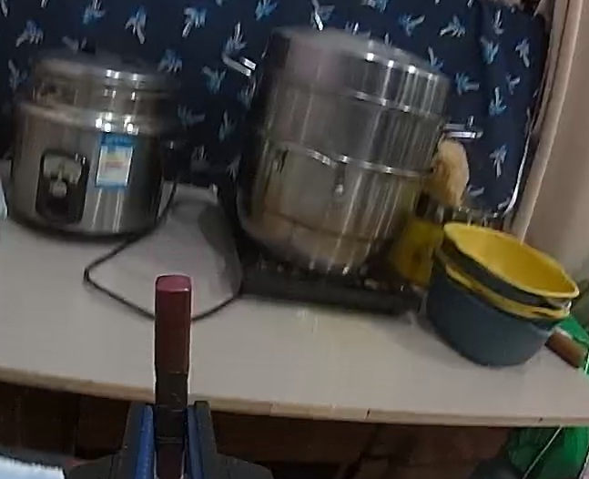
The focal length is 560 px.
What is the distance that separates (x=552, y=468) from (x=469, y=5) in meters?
0.90

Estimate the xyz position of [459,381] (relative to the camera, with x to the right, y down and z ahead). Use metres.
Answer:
(0.231, 0.186, 0.726)

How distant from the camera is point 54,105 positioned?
707mm

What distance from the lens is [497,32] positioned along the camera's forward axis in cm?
106.3

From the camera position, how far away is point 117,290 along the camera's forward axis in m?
0.68

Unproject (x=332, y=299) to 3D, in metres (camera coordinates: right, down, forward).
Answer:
(0.056, 0.084, 0.799)

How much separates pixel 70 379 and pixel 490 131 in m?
0.91

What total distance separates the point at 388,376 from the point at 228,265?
29.9 centimetres

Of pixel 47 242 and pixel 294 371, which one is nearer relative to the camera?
pixel 294 371

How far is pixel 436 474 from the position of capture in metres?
0.86

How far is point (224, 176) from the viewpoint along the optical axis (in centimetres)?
112.6

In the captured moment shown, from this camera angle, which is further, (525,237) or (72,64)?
(525,237)

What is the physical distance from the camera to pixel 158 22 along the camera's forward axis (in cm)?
94.0

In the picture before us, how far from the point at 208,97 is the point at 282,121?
34.0 centimetres

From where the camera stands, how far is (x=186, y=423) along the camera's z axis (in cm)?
11.3

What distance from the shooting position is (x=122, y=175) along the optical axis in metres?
0.76

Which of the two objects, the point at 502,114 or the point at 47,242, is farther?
the point at 502,114
